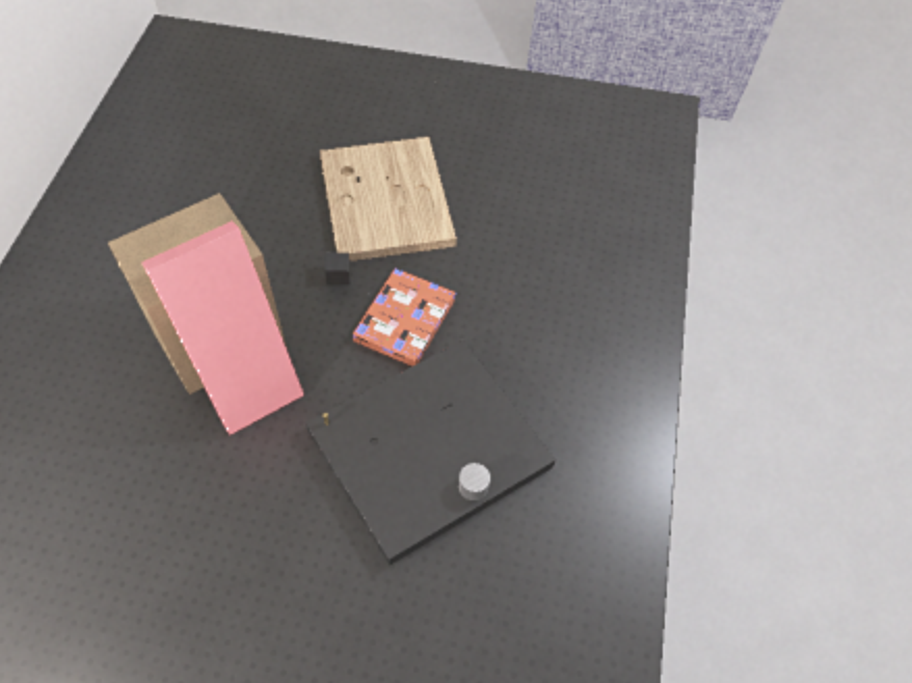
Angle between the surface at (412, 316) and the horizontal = 0°
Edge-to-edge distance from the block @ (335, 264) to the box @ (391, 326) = 46 millimetres
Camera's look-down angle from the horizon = 57°
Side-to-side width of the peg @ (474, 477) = 32 millimetres
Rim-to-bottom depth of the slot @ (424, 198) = 4 millimetres
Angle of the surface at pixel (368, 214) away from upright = 90°
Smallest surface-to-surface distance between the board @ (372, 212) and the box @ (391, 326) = 35 millimetres
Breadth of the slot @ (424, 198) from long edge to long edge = 22 millimetres
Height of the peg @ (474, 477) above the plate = 25 millimetres
